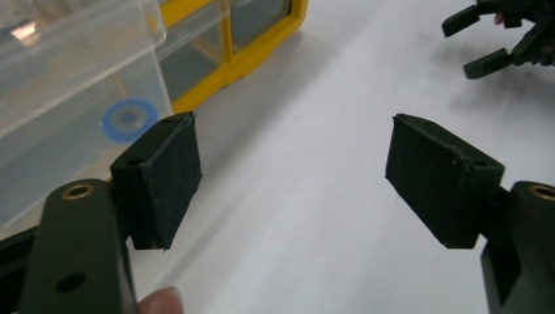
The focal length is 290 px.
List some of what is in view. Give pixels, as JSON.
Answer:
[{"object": "blue ring", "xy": [130, 118]}]

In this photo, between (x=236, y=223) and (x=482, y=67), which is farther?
(x=482, y=67)

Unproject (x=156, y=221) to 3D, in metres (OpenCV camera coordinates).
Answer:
(-0.035, 0.019, 0.082)

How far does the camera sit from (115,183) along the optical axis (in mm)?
77

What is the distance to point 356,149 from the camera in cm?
30.4

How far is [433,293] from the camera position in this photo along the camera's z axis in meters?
0.237

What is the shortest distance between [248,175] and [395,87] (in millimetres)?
222

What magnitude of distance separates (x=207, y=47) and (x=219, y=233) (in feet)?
0.592

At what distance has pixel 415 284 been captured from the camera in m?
0.240

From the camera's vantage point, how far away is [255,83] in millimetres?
340

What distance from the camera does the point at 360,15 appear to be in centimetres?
42.8

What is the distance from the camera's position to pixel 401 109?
33.9cm

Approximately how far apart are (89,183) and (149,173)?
1.6cm

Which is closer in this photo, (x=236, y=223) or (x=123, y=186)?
(x=123, y=186)

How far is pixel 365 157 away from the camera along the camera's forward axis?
30.0cm

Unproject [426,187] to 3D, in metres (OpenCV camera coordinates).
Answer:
(0.049, 0.010, 0.093)

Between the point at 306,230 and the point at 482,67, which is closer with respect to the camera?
the point at 306,230

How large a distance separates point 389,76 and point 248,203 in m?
0.248
